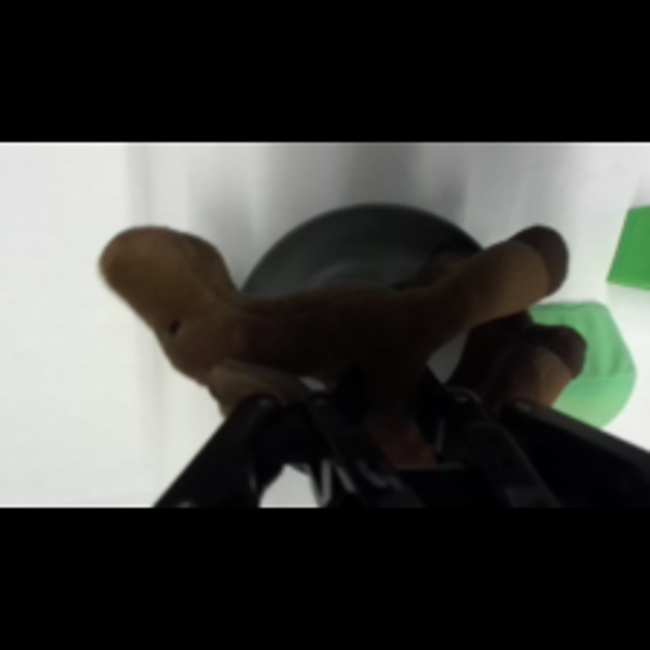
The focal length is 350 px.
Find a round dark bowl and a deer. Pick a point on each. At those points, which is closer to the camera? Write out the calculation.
Round dark bowl: pixel (361, 245), depth ≈ 22.8 cm
Deer: pixel (326, 323), depth ≈ 13.2 cm
Comparison: 13.2 < 22.8
Closer: deer
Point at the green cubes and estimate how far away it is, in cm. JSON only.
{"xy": [607, 358], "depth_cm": 23.7}
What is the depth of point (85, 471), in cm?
28.0
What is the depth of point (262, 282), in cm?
22.1
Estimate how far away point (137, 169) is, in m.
0.247
